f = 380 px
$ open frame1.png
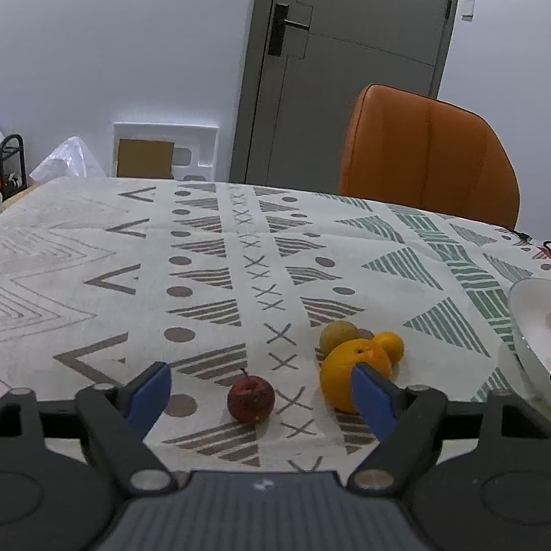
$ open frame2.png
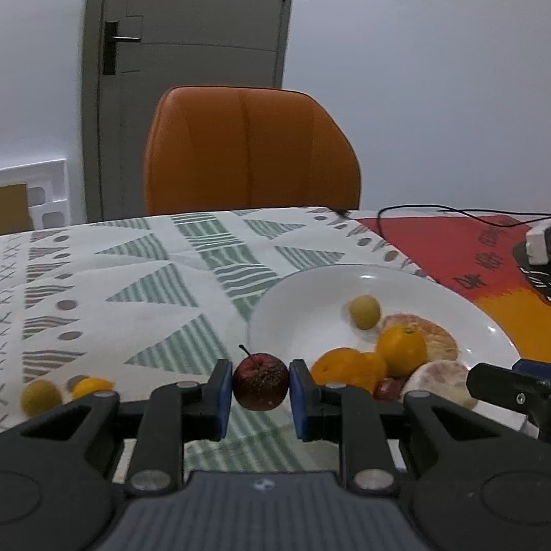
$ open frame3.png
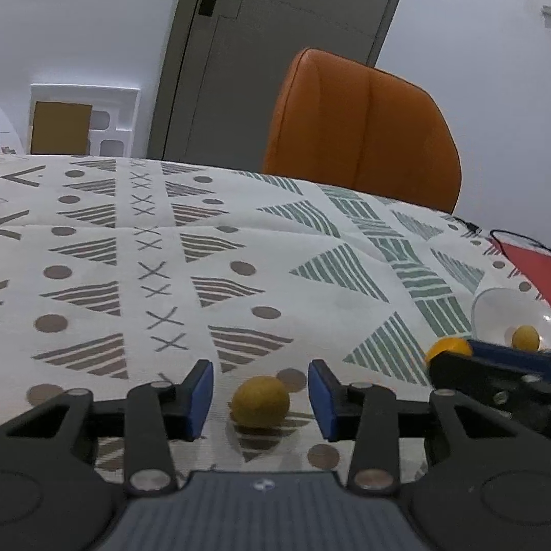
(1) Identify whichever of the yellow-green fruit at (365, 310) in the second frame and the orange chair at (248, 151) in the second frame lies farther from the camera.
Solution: The orange chair is further away.
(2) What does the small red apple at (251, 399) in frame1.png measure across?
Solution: Around 25 mm, I'd say.
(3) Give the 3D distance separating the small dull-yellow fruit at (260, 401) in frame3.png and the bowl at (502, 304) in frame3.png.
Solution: About 240 mm apart.
